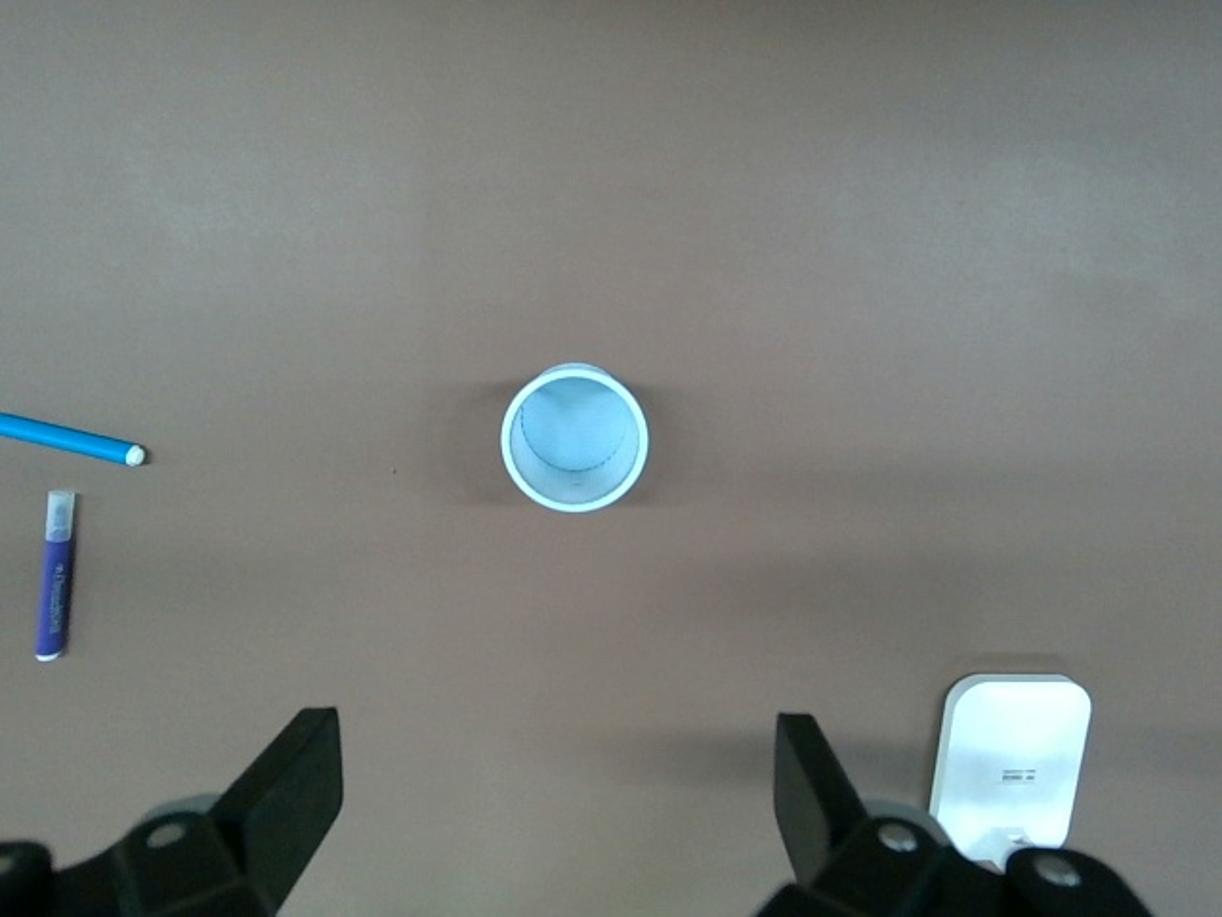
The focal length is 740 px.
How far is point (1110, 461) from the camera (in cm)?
58.1
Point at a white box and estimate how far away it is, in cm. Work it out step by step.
Position in the image: (1012, 765)
Opposite edges: (936, 755), (1078, 779)
Size in the image = sqrt((1078 - 936)^2 + (779 - 755)^2) = 144 px
Real size ≈ 12.6 cm
Depth = focal length * real size / size in the image = 740 * 12.6 / 144 = 64.8 cm
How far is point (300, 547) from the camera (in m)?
0.558
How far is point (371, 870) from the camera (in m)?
0.617
